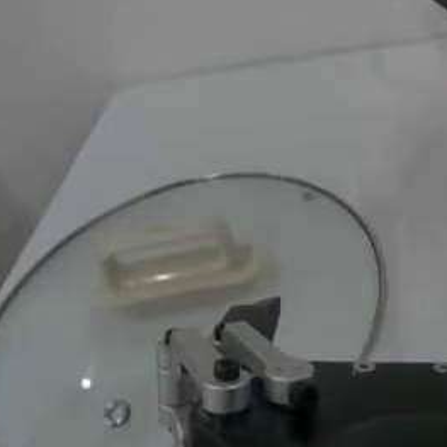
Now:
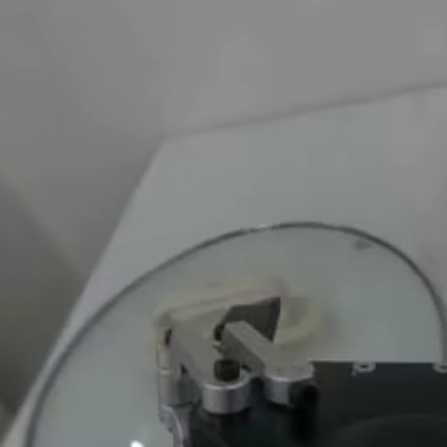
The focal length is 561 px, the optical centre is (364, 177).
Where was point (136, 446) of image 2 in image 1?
[85, 383]
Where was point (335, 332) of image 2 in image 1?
[277, 279]
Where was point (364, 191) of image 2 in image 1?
[313, 144]
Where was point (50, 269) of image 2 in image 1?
out of view
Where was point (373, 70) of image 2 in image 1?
[327, 23]
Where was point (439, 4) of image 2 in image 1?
out of view
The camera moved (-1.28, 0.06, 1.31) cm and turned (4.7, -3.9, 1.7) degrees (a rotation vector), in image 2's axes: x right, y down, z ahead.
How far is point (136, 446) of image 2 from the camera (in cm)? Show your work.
In image 1: (85, 383)
Lens distortion: small
Corrected for the turn = (85, 383) rotated by (-4.7, 3.9, -1.7) degrees = (129, 437)
Disparity in y = 437 - 446 = -9 px, too small to triangulate
Estimated depth ≈ 34.9 cm
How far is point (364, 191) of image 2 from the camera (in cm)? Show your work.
In image 1: (313, 144)
Lens distortion: small
Corrected for the turn = (313, 144) rotated by (-4.7, 3.9, -1.7) degrees = (351, 191)
Disparity in x = 351 - 364 = -13 px
Pixels from centre = 351 - 364 = -13 px
Depth = (focal length · move right - pixels from centre · move ahead) / disparity = (561 · (-1.28) - (-13) · 1.31) / (-13) = (-718.08 - (-17.03)) / (-13) = -701.05 / (-13) = 53.9 cm
